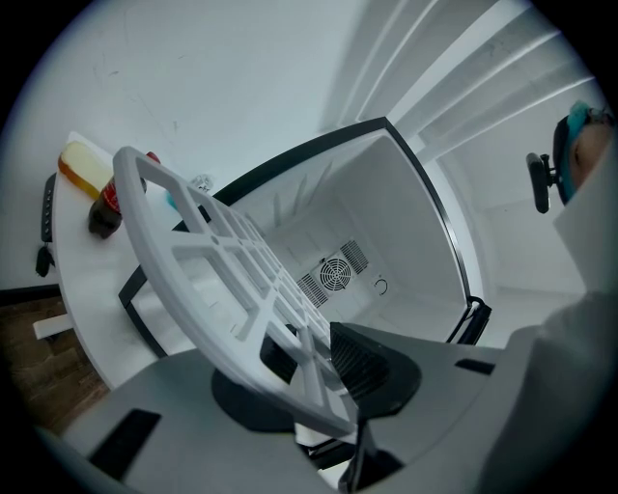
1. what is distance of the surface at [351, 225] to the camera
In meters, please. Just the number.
0.374
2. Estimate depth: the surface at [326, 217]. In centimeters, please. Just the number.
36.1
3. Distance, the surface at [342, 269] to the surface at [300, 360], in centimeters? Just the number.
30.8
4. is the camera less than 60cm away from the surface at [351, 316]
Yes
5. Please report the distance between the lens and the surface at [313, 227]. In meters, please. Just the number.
0.356
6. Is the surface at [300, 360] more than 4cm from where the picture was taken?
Yes
